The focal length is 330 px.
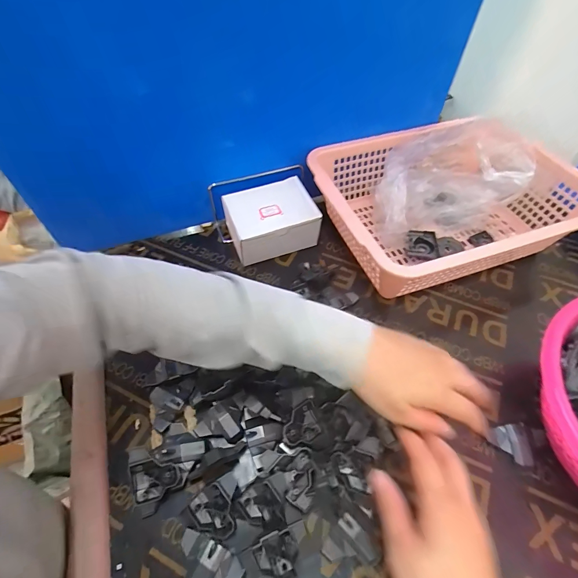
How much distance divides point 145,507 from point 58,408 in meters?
0.421

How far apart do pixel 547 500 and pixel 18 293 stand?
1.570 feet

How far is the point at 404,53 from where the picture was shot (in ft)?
1.380

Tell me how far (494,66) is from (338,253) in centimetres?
53.7

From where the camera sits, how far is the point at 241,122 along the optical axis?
1.325 ft

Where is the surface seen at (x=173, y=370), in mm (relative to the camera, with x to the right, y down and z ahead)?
(-128, 90, 370)

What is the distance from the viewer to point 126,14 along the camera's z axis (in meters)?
0.173

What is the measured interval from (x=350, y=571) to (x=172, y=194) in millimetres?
487

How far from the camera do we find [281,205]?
18.61 inches

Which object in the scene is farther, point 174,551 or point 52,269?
point 174,551

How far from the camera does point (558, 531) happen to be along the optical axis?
30.1cm

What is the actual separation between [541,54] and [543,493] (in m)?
0.769

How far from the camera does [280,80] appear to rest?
358mm

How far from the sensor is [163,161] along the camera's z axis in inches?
16.82

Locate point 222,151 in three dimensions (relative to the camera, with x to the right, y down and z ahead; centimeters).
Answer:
(-9.0, -18.5, 44.9)

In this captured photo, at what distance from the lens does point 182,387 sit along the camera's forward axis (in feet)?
1.225

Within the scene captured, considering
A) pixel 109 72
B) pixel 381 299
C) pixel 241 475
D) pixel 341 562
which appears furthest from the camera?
pixel 381 299

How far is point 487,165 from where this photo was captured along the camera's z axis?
466mm

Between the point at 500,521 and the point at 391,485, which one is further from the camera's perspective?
the point at 500,521

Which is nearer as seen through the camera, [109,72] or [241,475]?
[109,72]

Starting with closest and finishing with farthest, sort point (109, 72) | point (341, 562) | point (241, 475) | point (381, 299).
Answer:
point (109, 72), point (341, 562), point (241, 475), point (381, 299)

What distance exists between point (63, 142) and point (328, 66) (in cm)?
30.3

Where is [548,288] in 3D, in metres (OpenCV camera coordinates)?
(0.361, 0.000, 0.465)
